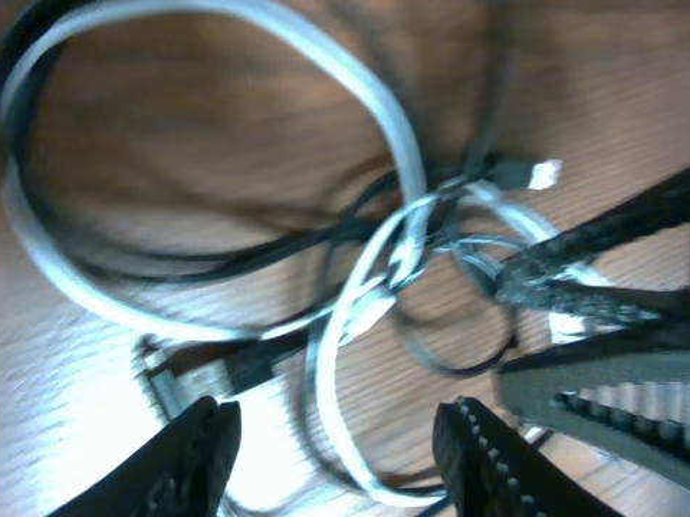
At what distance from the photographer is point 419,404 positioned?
0.215 metres

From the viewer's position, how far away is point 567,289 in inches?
6.19

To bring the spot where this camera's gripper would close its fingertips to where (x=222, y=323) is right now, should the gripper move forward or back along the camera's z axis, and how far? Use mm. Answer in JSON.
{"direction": "forward", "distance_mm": 71}

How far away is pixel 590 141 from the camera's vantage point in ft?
0.788

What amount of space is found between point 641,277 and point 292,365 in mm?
224

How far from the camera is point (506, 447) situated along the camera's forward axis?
7.4 centimetres

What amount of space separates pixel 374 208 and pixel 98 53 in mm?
107

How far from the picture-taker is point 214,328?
165mm

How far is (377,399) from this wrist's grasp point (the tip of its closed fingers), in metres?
0.113

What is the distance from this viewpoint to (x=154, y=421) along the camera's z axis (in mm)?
160

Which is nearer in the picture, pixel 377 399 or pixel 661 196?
pixel 661 196

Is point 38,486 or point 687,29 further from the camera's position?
point 687,29

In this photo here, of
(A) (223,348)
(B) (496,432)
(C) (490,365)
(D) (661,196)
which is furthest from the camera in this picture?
(C) (490,365)

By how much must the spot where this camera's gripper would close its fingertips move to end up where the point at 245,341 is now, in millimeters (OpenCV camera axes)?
(-35, -4, 75)

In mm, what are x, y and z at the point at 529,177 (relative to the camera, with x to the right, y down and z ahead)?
(84, -37, 213)

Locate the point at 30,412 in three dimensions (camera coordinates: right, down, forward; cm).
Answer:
(-9.7, 4.8, 14.2)

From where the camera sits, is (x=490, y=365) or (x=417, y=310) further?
(x=490, y=365)

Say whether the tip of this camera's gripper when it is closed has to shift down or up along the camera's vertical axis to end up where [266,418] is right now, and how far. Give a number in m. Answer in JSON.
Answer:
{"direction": "down", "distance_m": 0.028}

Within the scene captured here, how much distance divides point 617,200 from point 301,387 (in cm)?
20.2

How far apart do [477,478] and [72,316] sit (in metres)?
0.127

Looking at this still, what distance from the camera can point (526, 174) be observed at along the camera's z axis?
21.2 cm

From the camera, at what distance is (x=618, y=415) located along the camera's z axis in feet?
0.383

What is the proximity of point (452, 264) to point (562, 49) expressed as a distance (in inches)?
4.59

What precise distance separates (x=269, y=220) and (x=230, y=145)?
2.9 cm

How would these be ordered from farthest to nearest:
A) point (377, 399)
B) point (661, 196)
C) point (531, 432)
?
point (531, 432)
point (377, 399)
point (661, 196)

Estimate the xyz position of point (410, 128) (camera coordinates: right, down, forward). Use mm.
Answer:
(26, -53, 189)

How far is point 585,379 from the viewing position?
0.357 ft
